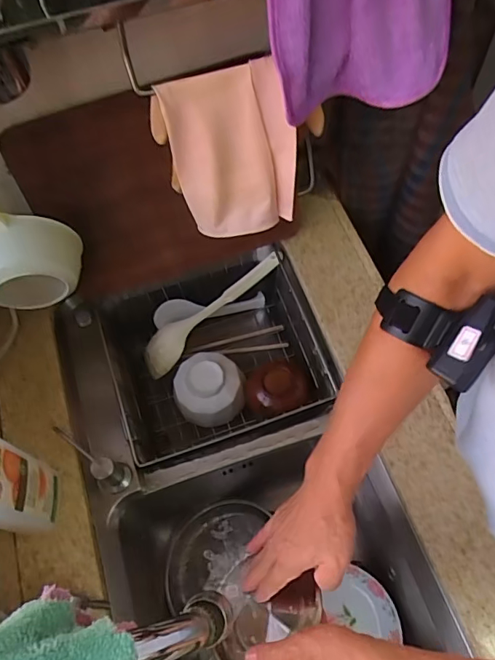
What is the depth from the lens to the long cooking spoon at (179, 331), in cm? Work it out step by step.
Edges: (150, 374), (275, 251)
True size across the line of sight ≈ 29.2 cm
Apparent size = sqrt((275 - 150)^2 + (374 - 251)^2) = 175 px
Focal length ≈ 470 px
Distance from the camera = focal length * true size / apparent size = 470 * 29.2 / 175 = 78.4 cm
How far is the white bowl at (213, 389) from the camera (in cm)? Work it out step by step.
Edges: (208, 351), (208, 427)
True size across the line of sight ≈ 12.4 cm
Apparent size = 427 - 351 = 76 px
Distance from the camera = focal length * true size / apparent size = 470 * 12.4 / 76 = 76.7 cm
